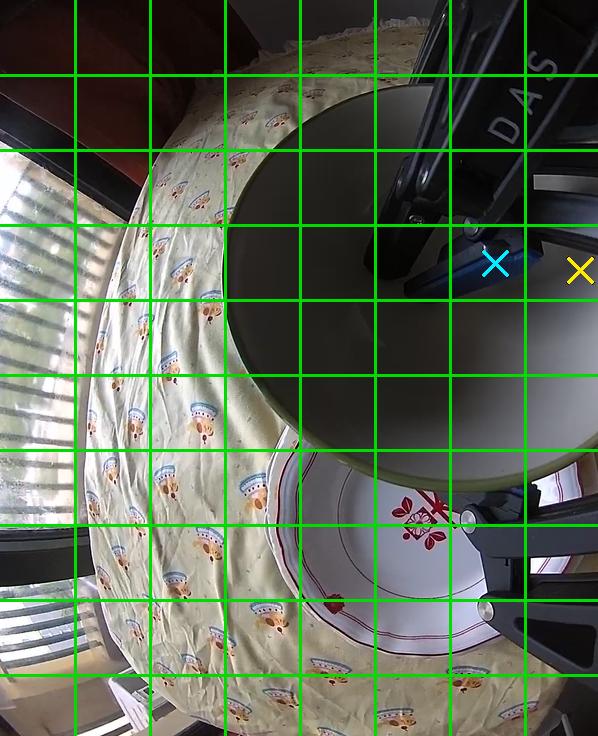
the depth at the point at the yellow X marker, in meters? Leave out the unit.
0.078
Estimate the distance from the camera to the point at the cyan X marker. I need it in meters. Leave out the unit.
0.070
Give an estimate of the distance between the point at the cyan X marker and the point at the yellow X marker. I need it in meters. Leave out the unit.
0.053
